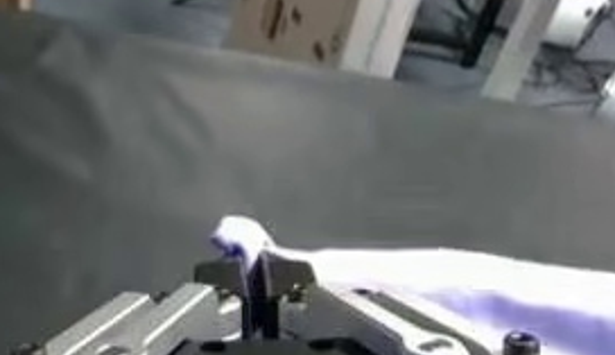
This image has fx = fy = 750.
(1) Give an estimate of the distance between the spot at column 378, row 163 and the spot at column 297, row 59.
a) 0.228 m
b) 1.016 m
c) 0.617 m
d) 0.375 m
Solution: b) 1.016 m
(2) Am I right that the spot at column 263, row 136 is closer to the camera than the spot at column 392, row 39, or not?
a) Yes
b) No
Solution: a) Yes
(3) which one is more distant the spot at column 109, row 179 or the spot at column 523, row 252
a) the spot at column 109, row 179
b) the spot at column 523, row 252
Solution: b) the spot at column 523, row 252
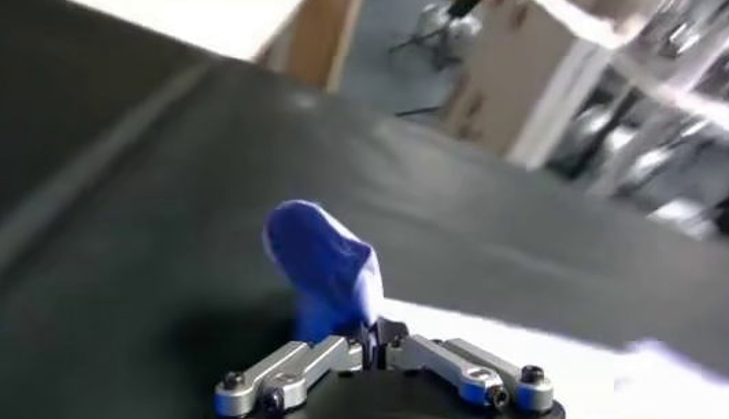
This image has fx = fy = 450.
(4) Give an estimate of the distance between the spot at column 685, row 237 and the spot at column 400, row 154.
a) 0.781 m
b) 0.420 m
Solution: b) 0.420 m
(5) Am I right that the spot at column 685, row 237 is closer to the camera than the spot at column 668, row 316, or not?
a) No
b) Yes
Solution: a) No
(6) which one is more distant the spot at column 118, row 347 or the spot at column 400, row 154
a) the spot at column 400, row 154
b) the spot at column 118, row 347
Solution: a) the spot at column 400, row 154
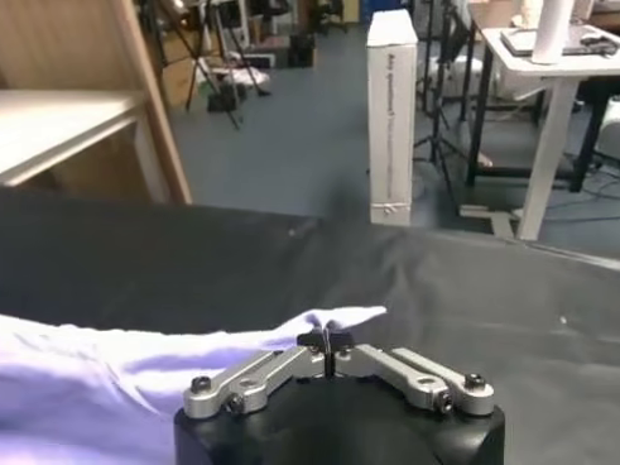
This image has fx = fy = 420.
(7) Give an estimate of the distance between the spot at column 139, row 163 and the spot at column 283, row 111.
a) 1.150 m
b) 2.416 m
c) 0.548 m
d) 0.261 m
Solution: b) 2.416 m
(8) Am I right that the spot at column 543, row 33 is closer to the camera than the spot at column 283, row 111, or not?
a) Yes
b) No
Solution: a) Yes
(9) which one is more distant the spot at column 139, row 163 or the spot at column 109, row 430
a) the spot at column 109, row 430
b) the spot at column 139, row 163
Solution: b) the spot at column 139, row 163
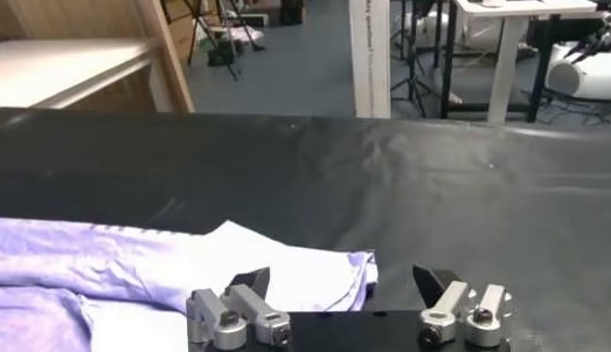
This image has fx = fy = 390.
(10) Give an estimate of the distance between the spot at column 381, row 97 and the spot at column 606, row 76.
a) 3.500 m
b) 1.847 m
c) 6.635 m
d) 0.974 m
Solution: b) 1.847 m
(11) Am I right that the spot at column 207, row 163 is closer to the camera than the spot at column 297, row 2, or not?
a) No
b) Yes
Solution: b) Yes
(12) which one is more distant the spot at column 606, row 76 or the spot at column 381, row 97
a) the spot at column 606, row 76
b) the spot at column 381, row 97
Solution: a) the spot at column 606, row 76
